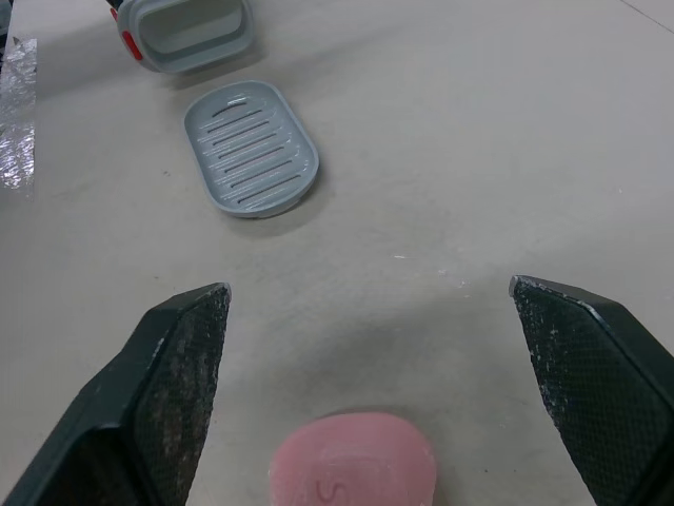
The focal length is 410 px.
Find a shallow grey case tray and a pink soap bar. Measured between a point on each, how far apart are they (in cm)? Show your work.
Shallow grey case tray: at (256, 153), depth ≈ 20.3 cm
Pink soap bar: at (363, 459), depth ≈ 10.6 cm
Difference in the image plane ≈ 11.3 cm
Depth difference = 20.3 - 10.6 = 9.7 cm
Distance = sqrt(difference in the image plane^2 + depth difference^2) = sqrt(11.3^2 + 9.7^2) = 14.9 cm
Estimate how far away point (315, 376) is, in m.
0.140
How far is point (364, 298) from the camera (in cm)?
15.5
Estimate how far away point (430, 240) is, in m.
0.165
